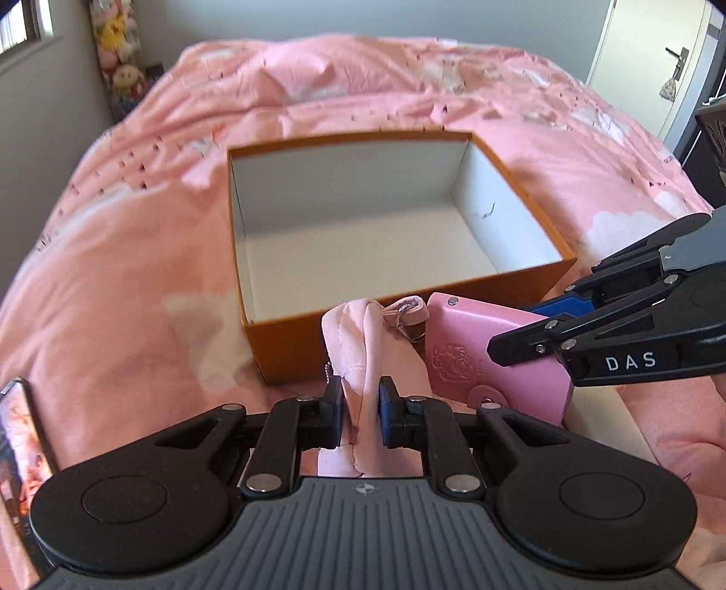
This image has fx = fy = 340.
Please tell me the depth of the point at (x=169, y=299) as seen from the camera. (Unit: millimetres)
Approx. 259 millimetres
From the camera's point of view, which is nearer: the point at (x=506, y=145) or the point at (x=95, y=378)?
The point at (x=95, y=378)
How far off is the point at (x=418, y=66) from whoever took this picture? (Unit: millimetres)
Approx. 702 millimetres
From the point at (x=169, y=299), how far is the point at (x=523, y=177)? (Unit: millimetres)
Approx. 459 millimetres
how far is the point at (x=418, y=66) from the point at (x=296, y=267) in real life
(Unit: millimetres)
Approx. 679 millimetres
